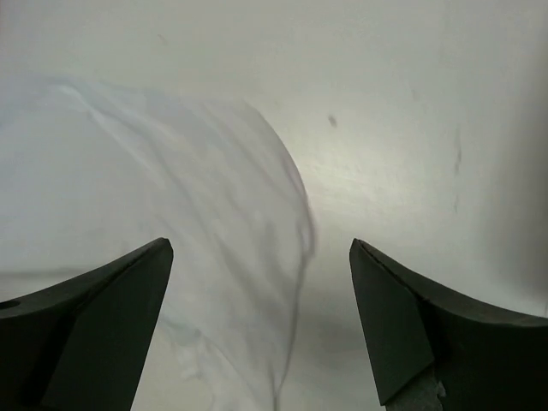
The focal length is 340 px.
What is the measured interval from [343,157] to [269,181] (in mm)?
71

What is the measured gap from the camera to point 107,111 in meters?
0.364

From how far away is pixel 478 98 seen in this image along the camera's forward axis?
26.9 cm

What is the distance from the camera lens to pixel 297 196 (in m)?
0.305

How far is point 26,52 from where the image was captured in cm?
39.9

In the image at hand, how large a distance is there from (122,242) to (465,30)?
375mm

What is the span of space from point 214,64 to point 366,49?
0.146 m

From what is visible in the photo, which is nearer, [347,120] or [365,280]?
[365,280]

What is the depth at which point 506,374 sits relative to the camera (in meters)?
0.056

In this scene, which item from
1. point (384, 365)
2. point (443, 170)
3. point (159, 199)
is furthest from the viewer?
point (159, 199)

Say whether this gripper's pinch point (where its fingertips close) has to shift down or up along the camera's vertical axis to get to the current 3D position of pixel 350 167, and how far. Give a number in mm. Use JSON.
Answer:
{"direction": "up", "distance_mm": 54}

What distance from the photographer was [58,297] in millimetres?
82

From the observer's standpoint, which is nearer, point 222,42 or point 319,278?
point 319,278

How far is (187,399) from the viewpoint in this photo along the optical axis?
0.326 meters

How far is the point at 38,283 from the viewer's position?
380 millimetres

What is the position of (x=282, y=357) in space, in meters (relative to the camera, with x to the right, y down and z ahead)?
(0.007, 0.133, 0.303)

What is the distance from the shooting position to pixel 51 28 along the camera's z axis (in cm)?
39.0

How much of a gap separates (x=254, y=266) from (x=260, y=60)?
19.6 centimetres

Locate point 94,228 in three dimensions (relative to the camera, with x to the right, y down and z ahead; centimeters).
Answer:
(-19.6, 1.9, 36.3)

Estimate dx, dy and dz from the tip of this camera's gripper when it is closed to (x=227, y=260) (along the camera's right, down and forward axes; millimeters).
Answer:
(-39, 31, 171)

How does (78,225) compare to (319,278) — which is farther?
(78,225)

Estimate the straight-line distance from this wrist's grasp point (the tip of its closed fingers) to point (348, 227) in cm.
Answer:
16.0

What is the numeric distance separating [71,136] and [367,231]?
0.338 meters

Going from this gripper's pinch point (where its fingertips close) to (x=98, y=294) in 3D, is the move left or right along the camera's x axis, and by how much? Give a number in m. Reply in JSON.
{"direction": "left", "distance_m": 0.040}

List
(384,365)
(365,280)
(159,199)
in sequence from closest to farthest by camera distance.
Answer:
(384,365) < (365,280) < (159,199)

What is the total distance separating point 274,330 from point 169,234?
0.459 ft

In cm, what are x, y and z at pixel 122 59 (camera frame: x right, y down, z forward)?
(-16.5, -16.5, 36.2)
